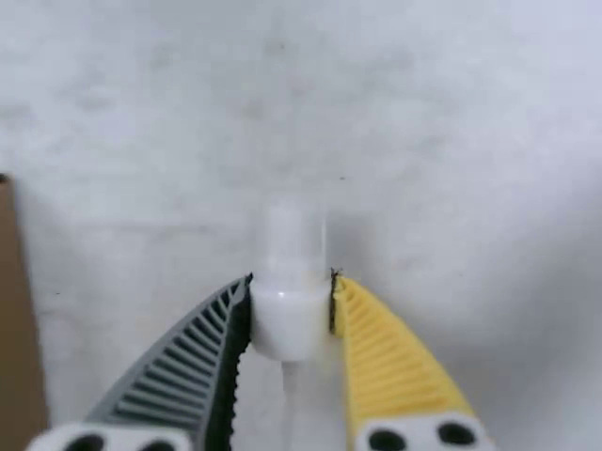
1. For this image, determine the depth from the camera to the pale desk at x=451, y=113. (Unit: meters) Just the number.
0.135
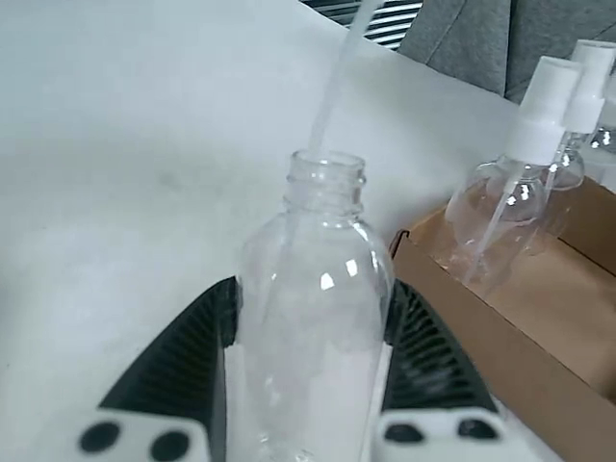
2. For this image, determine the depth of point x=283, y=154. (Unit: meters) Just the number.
0.381
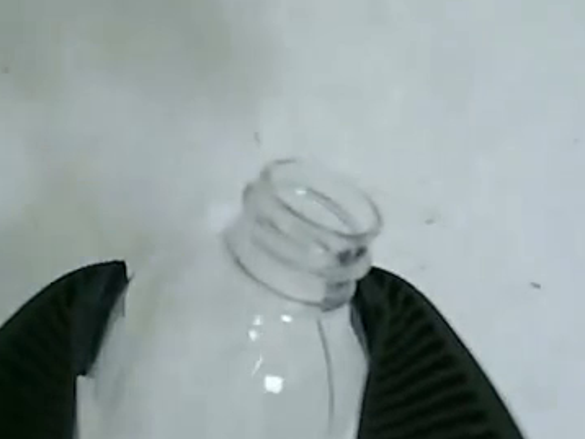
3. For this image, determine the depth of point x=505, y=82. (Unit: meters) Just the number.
0.172
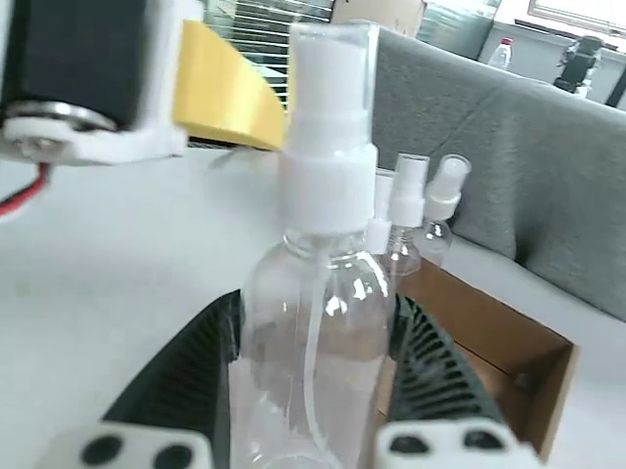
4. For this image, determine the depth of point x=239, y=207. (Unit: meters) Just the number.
0.444
